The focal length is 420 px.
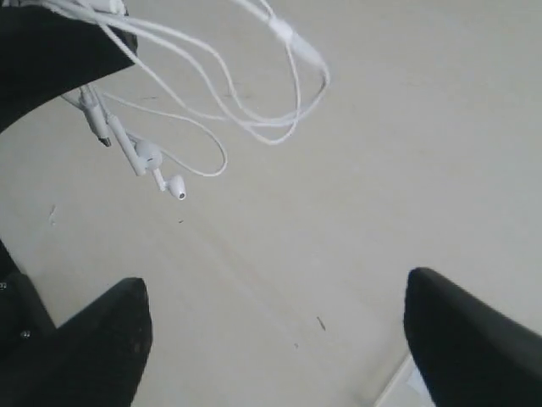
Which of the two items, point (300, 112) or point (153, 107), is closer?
point (300, 112)

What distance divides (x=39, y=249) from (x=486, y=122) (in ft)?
1.83

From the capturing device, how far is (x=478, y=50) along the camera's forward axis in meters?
0.49

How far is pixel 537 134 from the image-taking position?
1.430ft

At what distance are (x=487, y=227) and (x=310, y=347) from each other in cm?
21.0

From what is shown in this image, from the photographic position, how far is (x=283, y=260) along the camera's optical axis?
45.3 centimetres

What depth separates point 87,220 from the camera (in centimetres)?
54.0

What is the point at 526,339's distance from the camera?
0.08 metres

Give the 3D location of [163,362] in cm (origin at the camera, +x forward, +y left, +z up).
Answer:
(44.5, 11.2, -18.6)

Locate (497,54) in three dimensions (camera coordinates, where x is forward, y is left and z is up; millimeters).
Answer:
(482, -261, 151)

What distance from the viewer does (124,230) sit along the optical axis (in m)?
0.52

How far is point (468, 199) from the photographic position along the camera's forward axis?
0.43 m

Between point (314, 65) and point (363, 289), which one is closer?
point (363, 289)

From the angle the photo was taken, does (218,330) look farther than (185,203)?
No

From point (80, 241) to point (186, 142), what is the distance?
0.599ft

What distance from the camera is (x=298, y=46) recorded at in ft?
1.83

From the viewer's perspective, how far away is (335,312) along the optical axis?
16.49 inches

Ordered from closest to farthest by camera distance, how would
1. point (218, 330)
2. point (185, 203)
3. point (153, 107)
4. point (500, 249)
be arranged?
1. point (500, 249)
2. point (218, 330)
3. point (185, 203)
4. point (153, 107)

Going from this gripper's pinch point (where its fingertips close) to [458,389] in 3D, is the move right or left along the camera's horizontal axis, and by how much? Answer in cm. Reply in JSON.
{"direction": "right", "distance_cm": 4.0}

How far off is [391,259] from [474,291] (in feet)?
0.26

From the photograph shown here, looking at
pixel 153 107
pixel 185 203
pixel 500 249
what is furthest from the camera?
pixel 153 107

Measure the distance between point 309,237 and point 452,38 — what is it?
0.972ft

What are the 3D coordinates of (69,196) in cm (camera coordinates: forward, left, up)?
(56.4, 26.9, -1.3)

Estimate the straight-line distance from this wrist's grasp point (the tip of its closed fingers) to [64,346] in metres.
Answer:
0.06

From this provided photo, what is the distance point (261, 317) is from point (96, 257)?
225 millimetres

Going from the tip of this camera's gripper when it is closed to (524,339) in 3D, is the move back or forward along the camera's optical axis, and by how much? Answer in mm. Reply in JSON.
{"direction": "back", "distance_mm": 41}

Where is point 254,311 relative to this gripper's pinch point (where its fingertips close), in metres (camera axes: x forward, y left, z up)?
(0.320, 0.017, -0.098)
